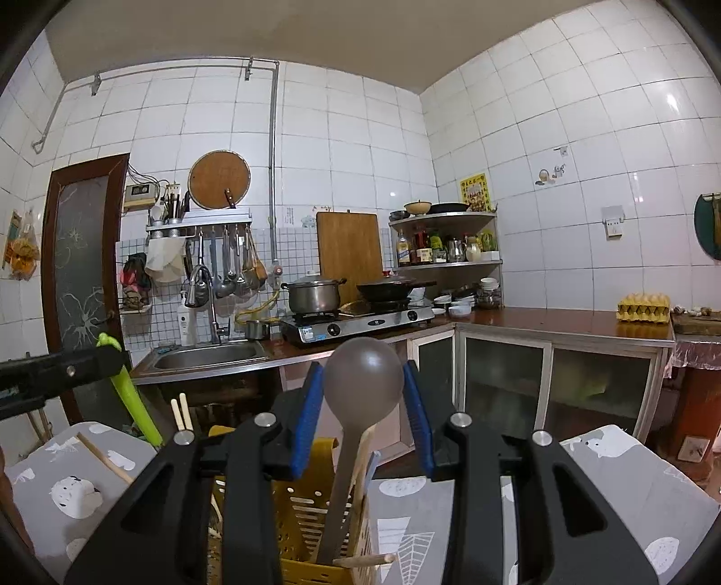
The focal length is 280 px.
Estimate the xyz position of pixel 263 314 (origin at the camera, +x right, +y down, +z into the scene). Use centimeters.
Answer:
(-53.3, 10.3, 144.7)

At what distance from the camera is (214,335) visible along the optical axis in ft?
4.230

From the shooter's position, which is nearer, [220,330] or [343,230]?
[220,330]

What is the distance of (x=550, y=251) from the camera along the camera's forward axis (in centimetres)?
137.9

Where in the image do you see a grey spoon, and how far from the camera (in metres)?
(364, 383), 0.115 metres

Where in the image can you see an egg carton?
[644,308]

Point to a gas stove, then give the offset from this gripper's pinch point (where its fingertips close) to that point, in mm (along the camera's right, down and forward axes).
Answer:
(360,319), offset (-4, 67, 1083)

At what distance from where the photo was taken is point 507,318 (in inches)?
51.69

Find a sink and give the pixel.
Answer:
(207, 355)

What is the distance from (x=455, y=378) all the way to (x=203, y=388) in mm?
1232

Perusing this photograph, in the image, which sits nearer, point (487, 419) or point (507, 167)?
point (487, 419)

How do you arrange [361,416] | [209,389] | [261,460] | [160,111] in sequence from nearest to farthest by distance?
[261,460]
[361,416]
[209,389]
[160,111]

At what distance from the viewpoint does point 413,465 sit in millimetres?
1221

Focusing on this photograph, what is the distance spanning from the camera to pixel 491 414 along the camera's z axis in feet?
4.123

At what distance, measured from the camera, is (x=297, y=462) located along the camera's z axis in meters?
0.067

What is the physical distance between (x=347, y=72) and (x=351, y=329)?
2.044 metres

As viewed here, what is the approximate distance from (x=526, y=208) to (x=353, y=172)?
1177mm

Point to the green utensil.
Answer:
[133,400]

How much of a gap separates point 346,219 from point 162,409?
147.8cm

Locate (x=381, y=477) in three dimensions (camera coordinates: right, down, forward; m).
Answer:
(0.098, 0.893, 1.156)

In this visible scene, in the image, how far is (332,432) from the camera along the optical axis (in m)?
1.124

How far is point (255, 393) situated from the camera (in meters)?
1.006
